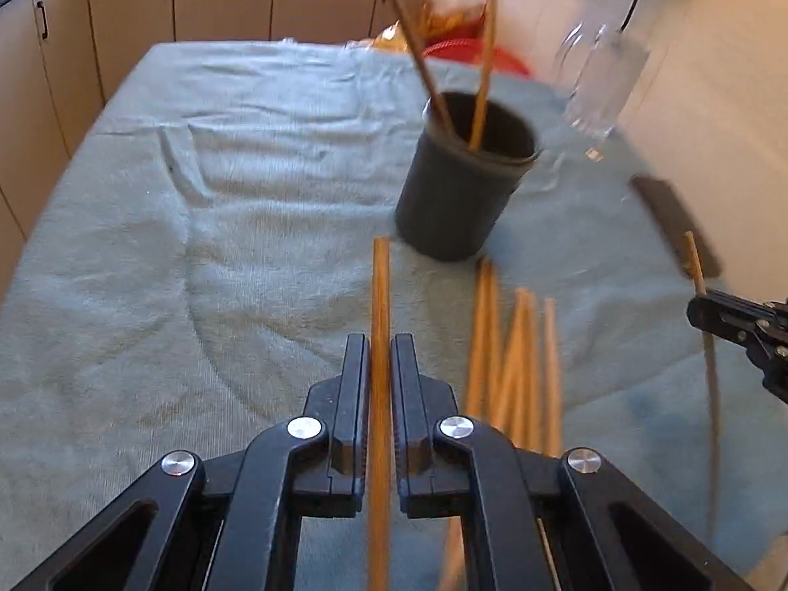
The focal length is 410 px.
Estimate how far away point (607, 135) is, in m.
0.531
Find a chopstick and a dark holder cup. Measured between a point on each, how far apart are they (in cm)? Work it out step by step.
Chopstick: at (434, 92), depth ≈ 24.4 cm
Dark holder cup: at (456, 191), depth ≈ 25.4 cm
Gap in the image plane ≈ 6.4 cm
Depth gap = 25.4 - 24.4 = 1.0 cm
Distance = √(gap in the image plane² + depth gap²) = √(6.4² + 1.0²) = 6.5 cm
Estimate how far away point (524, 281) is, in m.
0.305
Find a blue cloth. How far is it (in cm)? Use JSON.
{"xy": [192, 279], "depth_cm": 24.6}
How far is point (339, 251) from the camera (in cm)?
28.8
